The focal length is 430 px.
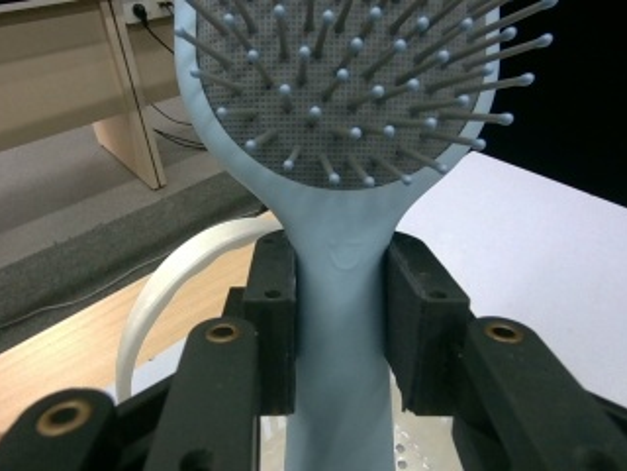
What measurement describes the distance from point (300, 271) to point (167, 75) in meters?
1.608

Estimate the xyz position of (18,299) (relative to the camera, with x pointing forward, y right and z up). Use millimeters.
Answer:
(1244, -886, -191)

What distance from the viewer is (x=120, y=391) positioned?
0.124 meters

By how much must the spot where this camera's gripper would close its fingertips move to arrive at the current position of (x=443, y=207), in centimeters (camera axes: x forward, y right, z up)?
(29.6, 11.8, 3.5)

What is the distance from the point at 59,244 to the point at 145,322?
5.098 ft

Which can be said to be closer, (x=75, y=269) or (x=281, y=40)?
(x=281, y=40)

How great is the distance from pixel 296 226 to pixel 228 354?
3.4cm

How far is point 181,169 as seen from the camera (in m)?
1.815

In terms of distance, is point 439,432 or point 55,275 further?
point 55,275

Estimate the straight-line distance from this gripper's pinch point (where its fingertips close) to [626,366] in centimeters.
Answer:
26.6

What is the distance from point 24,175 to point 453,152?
6.998ft

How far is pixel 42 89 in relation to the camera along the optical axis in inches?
49.28

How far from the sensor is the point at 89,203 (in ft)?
5.336

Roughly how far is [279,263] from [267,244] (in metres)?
0.012

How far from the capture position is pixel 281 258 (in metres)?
0.092

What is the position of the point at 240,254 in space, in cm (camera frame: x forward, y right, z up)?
(40.4, -7.0, -1.8)

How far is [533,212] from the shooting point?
0.402 m

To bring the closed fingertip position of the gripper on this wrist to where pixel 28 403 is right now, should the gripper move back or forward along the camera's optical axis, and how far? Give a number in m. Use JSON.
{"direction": "forward", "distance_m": 0.168}

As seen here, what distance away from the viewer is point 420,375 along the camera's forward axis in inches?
3.15

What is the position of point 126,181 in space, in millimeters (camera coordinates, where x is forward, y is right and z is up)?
(1743, -779, 224)

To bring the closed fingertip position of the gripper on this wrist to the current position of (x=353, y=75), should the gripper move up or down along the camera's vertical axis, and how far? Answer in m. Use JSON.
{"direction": "up", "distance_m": 0.039}

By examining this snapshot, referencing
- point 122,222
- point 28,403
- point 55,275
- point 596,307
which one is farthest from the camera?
point 122,222

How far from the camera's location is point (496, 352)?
67 millimetres

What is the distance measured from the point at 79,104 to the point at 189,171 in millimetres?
533

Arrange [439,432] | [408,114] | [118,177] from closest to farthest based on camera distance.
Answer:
[408,114], [439,432], [118,177]

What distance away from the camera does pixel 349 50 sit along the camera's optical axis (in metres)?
0.078

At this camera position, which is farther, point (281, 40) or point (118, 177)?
point (118, 177)
